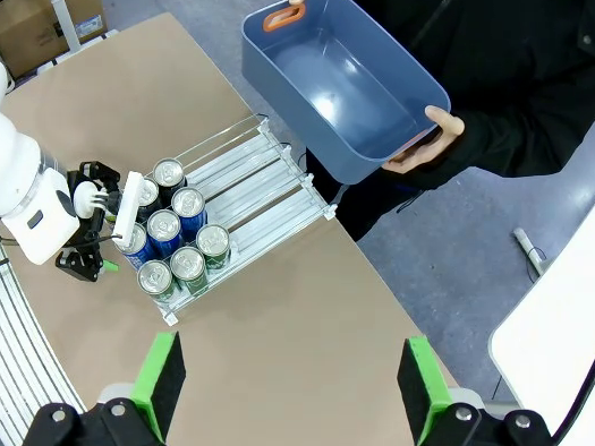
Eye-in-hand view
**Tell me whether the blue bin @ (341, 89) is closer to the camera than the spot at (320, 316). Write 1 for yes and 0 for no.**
1

